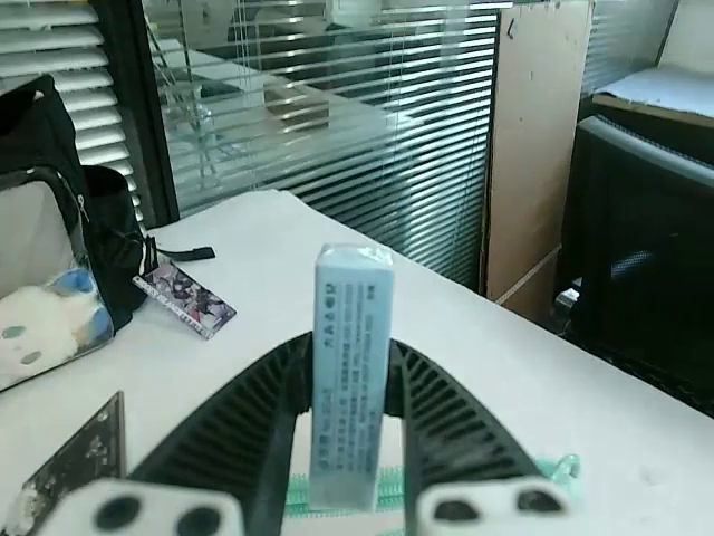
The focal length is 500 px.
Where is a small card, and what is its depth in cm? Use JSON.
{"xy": [183, 292], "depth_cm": 57.1}
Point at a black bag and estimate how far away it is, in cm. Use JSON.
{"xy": [67, 200], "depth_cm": 46.1}
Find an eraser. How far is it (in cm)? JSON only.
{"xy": [351, 379], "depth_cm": 12.1}
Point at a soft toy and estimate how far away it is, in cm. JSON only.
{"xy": [45, 317], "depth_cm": 46.8}
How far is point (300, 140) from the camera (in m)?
0.934
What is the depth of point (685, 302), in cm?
55.7
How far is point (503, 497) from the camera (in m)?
0.075
